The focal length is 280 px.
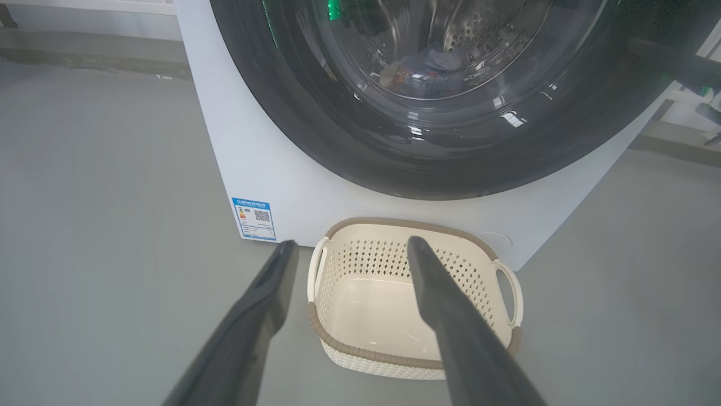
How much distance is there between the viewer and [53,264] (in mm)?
482

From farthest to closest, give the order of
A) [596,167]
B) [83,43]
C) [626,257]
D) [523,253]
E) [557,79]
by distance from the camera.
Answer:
[83,43], [626,257], [523,253], [596,167], [557,79]

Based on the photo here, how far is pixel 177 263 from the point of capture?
51.3 cm

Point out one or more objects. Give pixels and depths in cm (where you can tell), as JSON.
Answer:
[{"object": "washing machine door", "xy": [316, 130], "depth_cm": 33.1}, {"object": "blue label sticker", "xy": [254, 219], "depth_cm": 51.2}, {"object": "clothes", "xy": [419, 74]}, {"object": "steel drum", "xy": [484, 34], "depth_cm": 29.7}]

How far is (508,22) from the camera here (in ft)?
0.94

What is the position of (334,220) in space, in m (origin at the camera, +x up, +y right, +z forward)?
(-0.040, -0.044, 0.489)

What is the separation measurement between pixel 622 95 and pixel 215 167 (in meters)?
0.77

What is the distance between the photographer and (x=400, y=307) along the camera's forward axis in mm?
496

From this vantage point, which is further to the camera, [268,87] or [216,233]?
[216,233]

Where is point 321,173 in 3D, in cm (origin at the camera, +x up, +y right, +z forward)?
(3.6, -5.8, 41.9)

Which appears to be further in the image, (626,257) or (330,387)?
(626,257)

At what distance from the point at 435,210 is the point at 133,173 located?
0.71 meters

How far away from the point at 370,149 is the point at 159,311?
0.44m

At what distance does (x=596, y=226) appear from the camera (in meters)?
0.70

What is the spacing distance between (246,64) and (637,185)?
47.05 inches

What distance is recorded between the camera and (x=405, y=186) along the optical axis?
0.37 metres

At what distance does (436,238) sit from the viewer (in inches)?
18.50

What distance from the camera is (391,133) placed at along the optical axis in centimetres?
33.8
